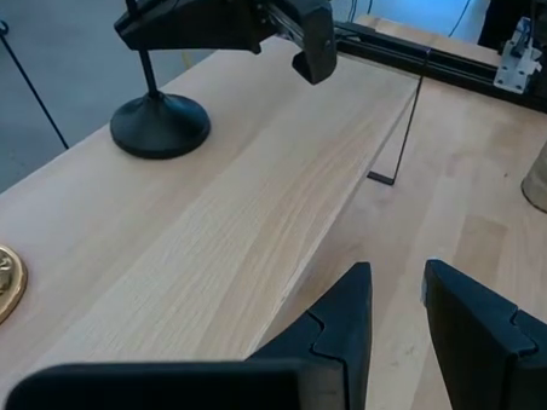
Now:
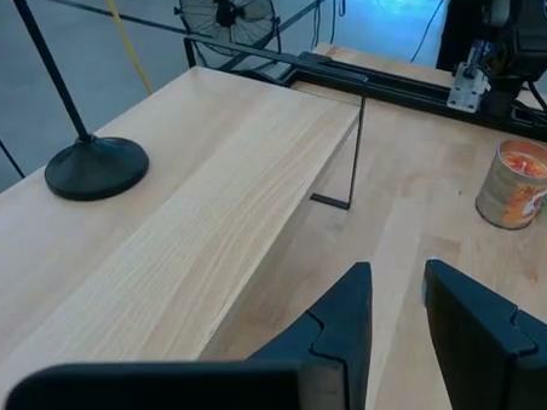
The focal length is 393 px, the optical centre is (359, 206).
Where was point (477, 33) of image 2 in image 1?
[524, 9]
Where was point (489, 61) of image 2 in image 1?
[544, 39]
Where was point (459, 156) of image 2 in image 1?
[505, 138]
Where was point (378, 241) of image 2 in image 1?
[422, 219]
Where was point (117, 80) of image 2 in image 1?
hidden
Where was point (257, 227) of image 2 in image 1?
[321, 196]
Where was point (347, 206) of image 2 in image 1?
[392, 182]
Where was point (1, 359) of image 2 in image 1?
[84, 309]
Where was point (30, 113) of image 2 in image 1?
[65, 74]
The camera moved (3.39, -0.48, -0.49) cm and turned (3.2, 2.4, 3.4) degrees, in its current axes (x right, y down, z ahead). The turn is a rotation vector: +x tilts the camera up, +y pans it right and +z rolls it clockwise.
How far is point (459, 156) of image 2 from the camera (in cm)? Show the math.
Same point in image 1: (505, 138)
Lens distortion: small
Without the rotation = (505, 138) rotated by (-3.2, -2.4, -3.4) degrees = (482, 153)
Disparity in x = 482 - 459 = 23 px
Pixels from centre = 482 - 359 = 123 px
Depth = (focal length * move right - pixels from centre * move ahead) / disparity = (393 * 3.39 - 123 * (-0.49)) / 23 = (1332.27 - (-60.27)) / 23 = 1392.54 / 23 = 60.5 cm
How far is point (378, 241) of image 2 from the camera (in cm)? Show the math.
Same point in image 1: (422, 219)
Lens distortion: small
Without the rotation = (422, 219) rotated by (-3.2, -2.4, -3.4) degrees = (407, 238)
Disparity in x = 407 - 378 = 29 px
Pixels from centre = 407 - 359 = 48 px
Depth = (focal length * move right - pixels from centre * move ahead) / disparity = (393 * 3.39 - 48 * (-0.49)) / 29 = (1332.27 - (-23.52)) / 29 = 1355.79 / 29 = 46.8 cm
